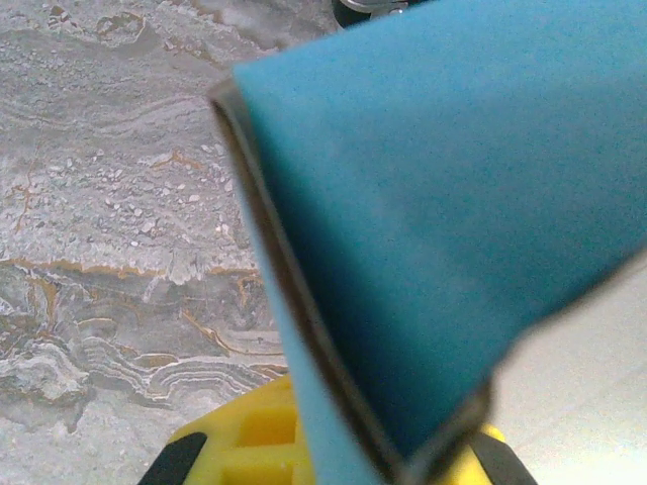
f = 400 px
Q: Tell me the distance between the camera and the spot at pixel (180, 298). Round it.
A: It's 0.16 meters away.
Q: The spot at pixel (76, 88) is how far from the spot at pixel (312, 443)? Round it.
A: Around 0.19 meters, point to point.
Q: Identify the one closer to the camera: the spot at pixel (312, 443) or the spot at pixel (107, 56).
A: The nearer one is the spot at pixel (312, 443).
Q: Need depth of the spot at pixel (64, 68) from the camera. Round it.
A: Roughly 0.18 meters.
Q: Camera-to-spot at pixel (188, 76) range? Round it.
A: 0.18 meters or so.
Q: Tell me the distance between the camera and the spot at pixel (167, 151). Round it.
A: Somewhere near 0.17 meters.
